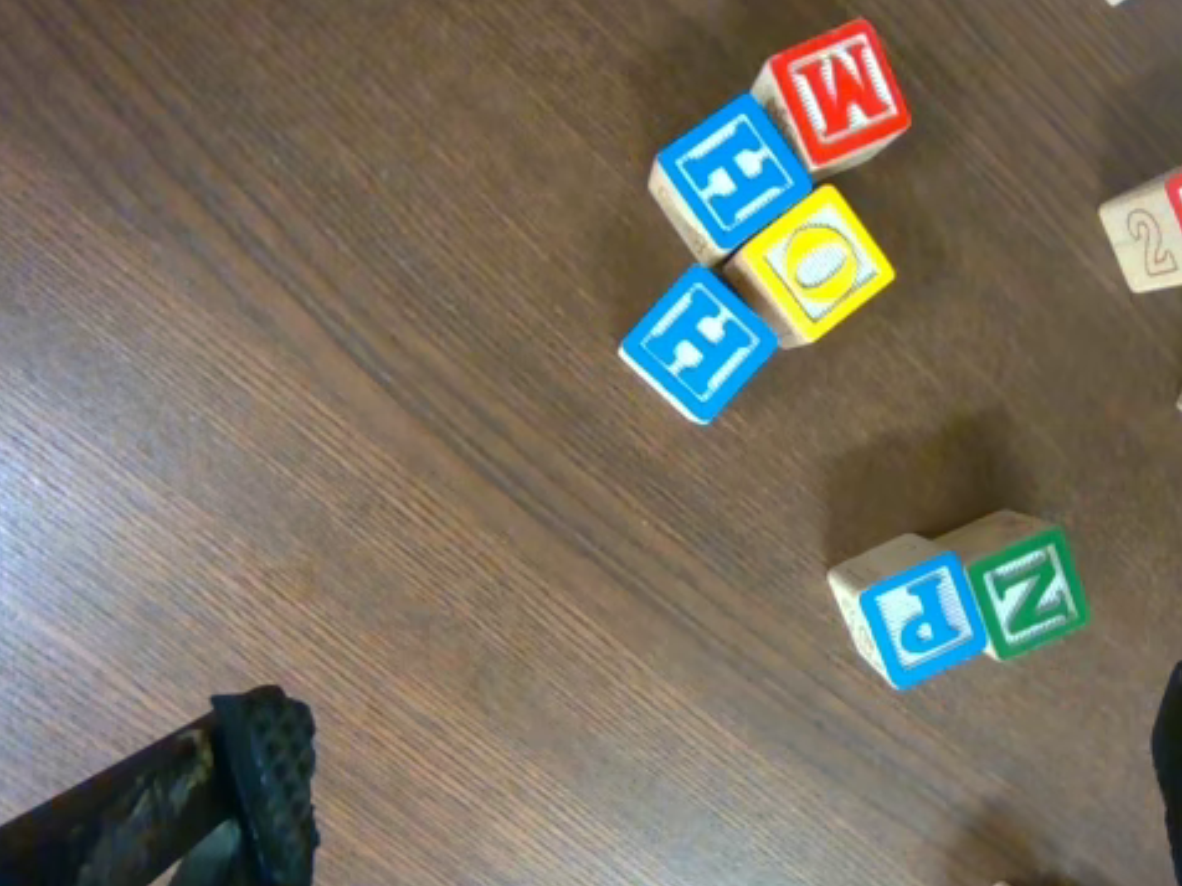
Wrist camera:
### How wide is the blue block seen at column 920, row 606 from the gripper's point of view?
2.9 centimeters.

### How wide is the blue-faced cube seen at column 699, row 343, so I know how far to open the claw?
3.0 centimeters.

